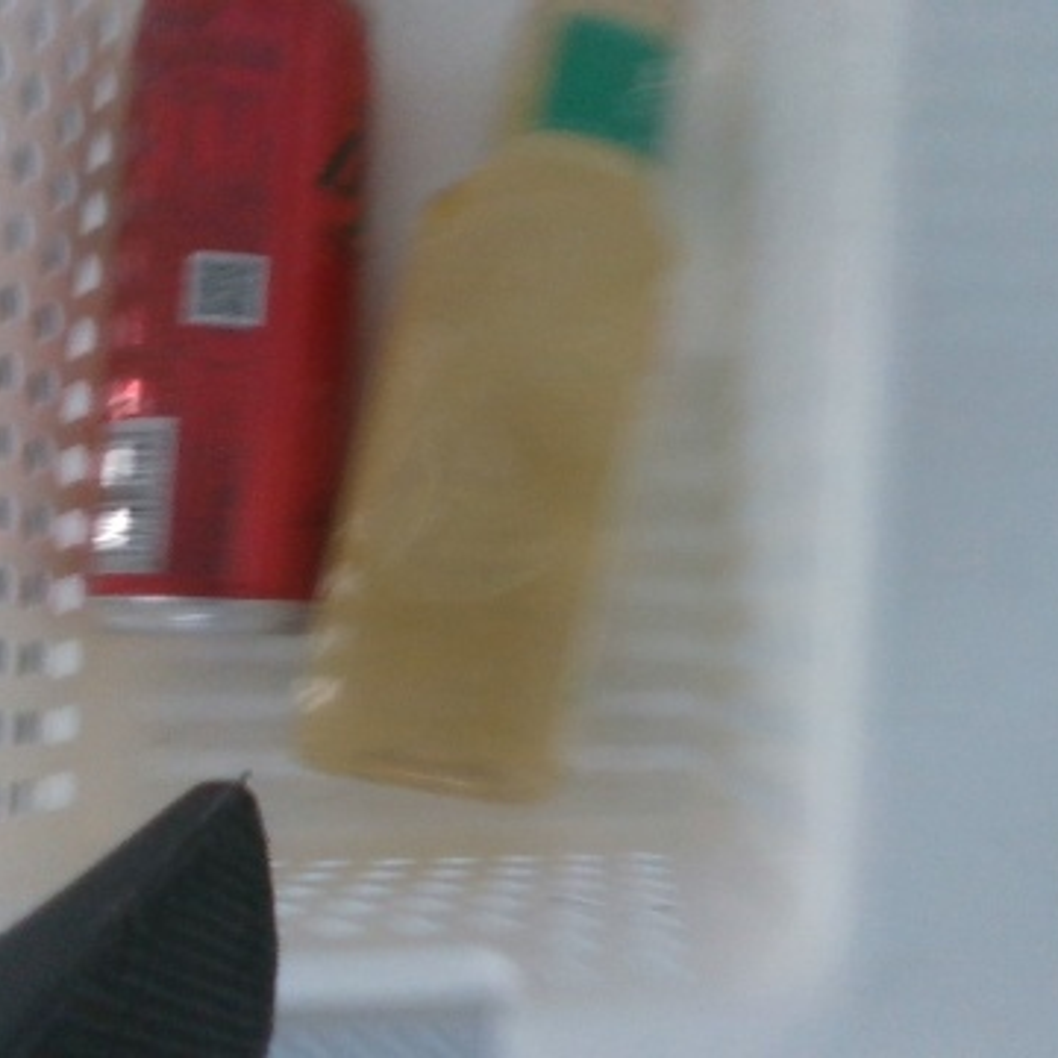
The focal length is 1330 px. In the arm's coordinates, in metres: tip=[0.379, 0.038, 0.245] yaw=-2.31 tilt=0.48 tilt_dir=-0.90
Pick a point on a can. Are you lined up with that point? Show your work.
Can: at (221, 451)
Spot straight below the gripper: (581, 751)
Error right in the picture ≈ -0.075 m
Error up in the picture ≈ 0.067 m
Picture right, in the arm's axes = (cos(yaw), sin(yaw)) = (cos(-2.31), sin(-2.31)) = (-0.674, -0.739)
Picture up, in the arm's axes = (-sin(yaw), cos(yaw)) = (0.739, -0.674)
Move = error right × picture right + error up × picture up = -0.075 × (-0.674, -0.739) + 0.067 × (0.739, -0.674) = (0.100, 0.010) m
Goal = tip + move = (0.379, 0.038) + (0.100, 0.010) = (0.479, 0.048) m
Length of the move = √(0.100² + 0.010²) = 0.100 m
Lined up (within 0.02 m)? 0.100 ≥ 0.02, so no
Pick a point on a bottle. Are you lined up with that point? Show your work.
Bottle: at (456, 603)
Spot straight below the gripper: (581, 751)
Error right in the picture ≈ -0.027 m
Error up in the picture ≈ 0.035 m
Picture right, in the arm's axes = (cos(yaw), sin(yaw)) = (cos(-2.31), sin(-2.31)) = (-0.674, -0.739)
Picture up, in the arm's axes = (-sin(yaw), cos(yaw)) = (0.739, -0.674)
Move = error right × picture right + error up × picture up = -0.027 × (-0.674, -0.739) + 0.035 × (0.739, -0.674) = (0.044, -0.004) m
Goal = tip + move = (0.379, 0.038) + (0.044, -0.004) = (0.423, 0.034) m
Length of the move = √(0.044² + (-0.004)²) = 0.044 m
Lined up (within 0.02 m)? 0.044 ≥ 0.02, so no
